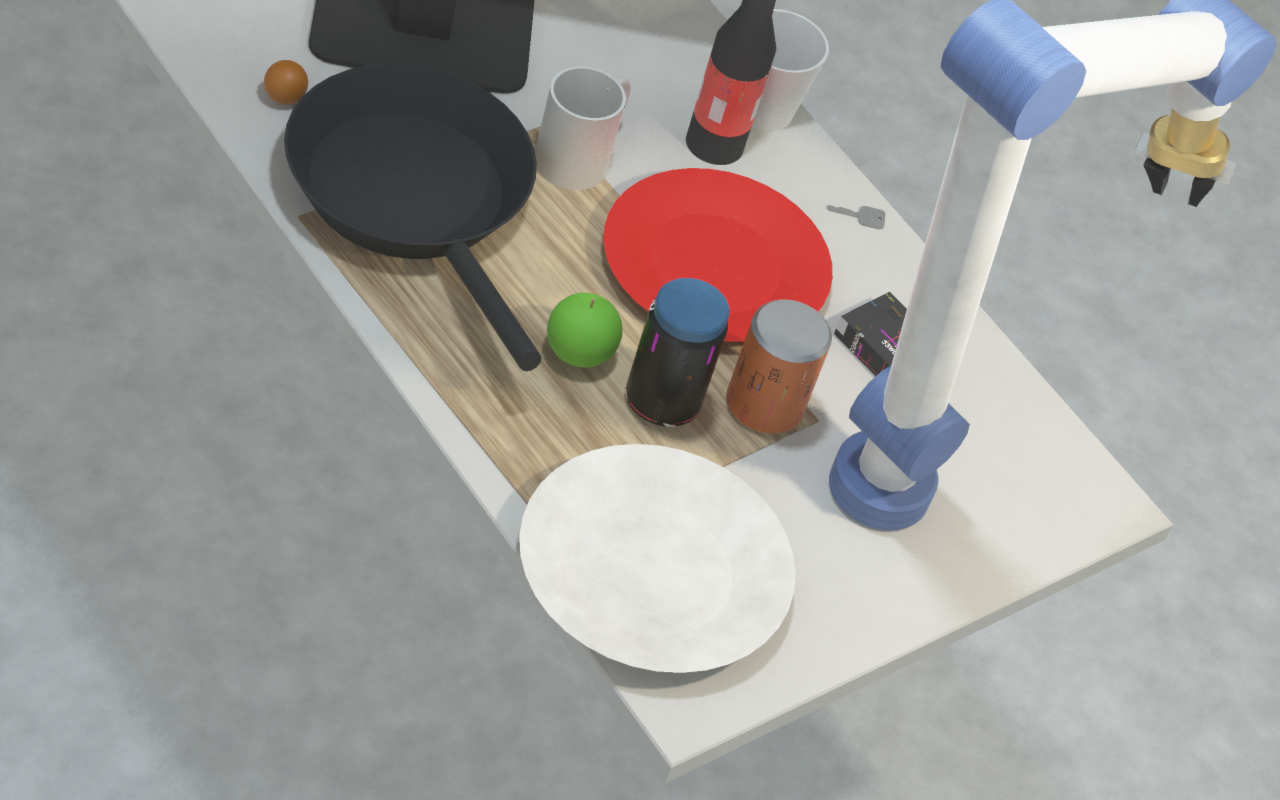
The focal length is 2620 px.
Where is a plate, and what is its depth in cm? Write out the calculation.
Position in the image: (657, 558)
Edge pixels: (525, 511), (789, 605)
Apparent size = √((789 − 525)² + (605 − 511)²) = 280 px
Physical size ≈ 24.1 cm
Distance from the camera = focal length × physical size / apparent size = 2620 × 24.1 / 280 = 225.5 cm
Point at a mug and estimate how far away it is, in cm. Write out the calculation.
Position in the image: (580, 126)
Edge pixels: (561, 187), (596, 69)
Apparent size = √((596 − 561)² + (187 − 69)²) = 123 px
Physical size ≈ 11.8 cm
Distance from the camera = focal length × physical size / apparent size = 2620 × 11.8 / 123 = 251.3 cm
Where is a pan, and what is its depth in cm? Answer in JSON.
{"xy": [416, 171], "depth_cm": 252.1}
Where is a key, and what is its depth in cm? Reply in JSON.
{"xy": [864, 215], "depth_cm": 261.1}
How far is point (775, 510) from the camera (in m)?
2.349
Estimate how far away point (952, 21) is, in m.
4.048
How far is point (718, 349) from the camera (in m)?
2.317
